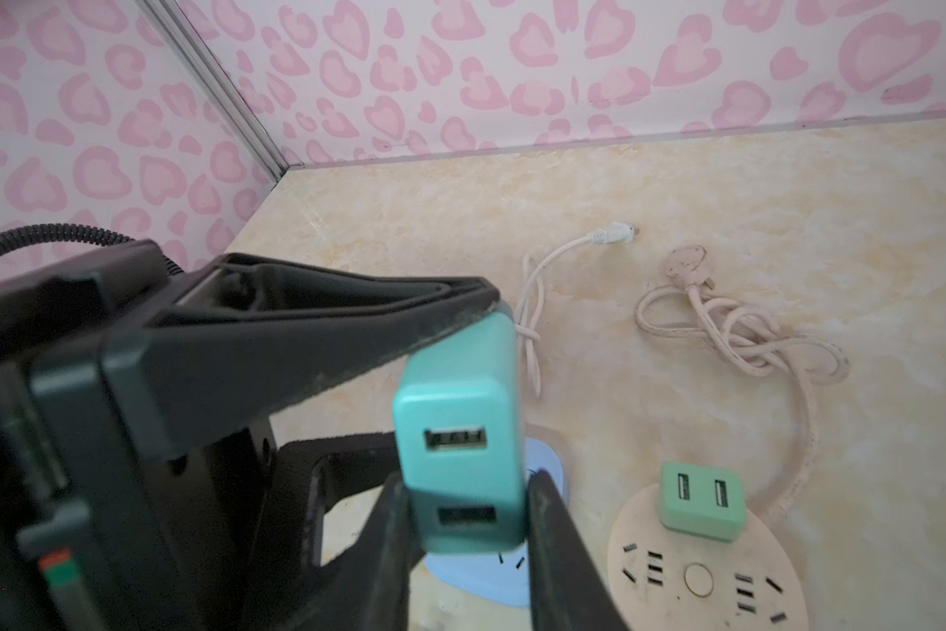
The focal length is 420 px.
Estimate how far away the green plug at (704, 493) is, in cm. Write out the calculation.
Actual size ~ 3.9 cm
Endpoints: (696, 536), (709, 468)
Apparent size = sqrt((709 - 696)**2 + (536 - 468)**2) = 69 px
Distance from the camera = focal length * actual size / apparent size = 420 * 3.9 / 69 = 23.7 cm
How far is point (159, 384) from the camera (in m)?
0.068
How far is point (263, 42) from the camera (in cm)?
66.1
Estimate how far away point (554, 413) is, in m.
0.354
